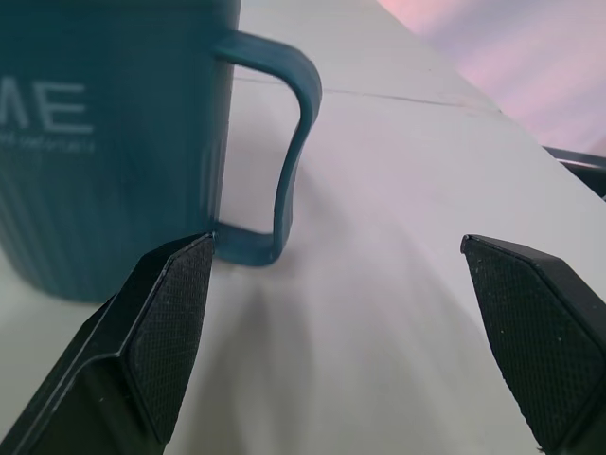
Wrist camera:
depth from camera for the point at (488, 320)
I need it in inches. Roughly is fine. About 3 in.
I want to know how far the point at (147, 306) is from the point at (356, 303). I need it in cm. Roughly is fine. About 10 cm.
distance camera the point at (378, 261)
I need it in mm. About 170 mm.
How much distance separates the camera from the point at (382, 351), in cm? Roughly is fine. About 14 cm.
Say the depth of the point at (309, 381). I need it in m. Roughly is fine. About 0.12 m.
